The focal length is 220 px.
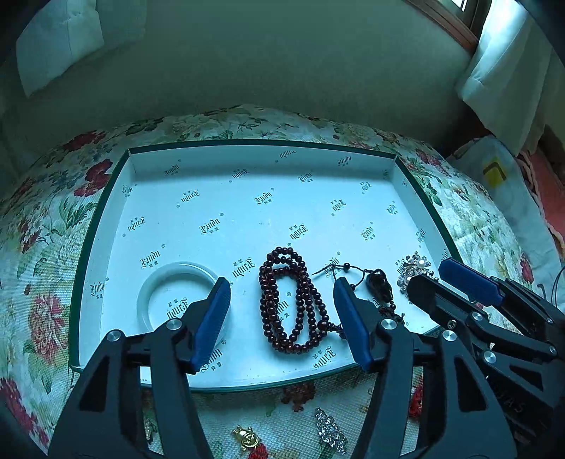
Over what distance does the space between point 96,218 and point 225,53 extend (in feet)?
1.170

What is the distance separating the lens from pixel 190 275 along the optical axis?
147mm

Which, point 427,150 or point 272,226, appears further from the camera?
point 427,150

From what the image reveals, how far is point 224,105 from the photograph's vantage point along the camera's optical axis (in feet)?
1.207

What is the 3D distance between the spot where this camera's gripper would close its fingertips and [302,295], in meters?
0.027

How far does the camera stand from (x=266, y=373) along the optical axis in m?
0.120

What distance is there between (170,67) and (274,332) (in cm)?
44.0

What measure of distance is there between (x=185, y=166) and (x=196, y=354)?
198mm

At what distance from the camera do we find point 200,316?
3.22 inches

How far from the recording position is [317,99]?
412mm

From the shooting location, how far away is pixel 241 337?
0.434ft

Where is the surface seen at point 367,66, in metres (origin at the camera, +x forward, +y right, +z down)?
(0.361, 0.190, -0.361)

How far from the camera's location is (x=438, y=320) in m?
0.081

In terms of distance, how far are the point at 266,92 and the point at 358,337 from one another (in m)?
0.443

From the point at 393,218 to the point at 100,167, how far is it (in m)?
0.401

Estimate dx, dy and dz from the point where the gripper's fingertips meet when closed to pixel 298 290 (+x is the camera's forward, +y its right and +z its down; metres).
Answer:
(0.024, 0.012, 0.011)

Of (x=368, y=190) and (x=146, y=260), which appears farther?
(x=368, y=190)

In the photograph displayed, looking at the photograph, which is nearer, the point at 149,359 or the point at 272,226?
the point at 149,359

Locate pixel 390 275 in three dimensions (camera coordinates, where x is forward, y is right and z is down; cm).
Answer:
(18.1, 10.1, 4.5)

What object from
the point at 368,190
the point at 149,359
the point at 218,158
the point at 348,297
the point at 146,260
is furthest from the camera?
the point at 368,190

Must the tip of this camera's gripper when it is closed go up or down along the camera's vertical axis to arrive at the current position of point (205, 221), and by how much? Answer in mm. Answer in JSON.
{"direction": "up", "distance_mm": 41}

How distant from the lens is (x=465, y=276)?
10.0 cm

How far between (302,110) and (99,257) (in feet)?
1.471

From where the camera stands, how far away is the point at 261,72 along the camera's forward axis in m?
0.343

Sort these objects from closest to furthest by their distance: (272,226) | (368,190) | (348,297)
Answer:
(348,297)
(272,226)
(368,190)

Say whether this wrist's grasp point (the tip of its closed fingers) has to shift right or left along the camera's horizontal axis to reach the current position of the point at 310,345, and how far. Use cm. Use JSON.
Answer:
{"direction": "right", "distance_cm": 1.9}

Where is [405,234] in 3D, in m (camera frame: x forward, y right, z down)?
(0.216, 0.138, 0.007)
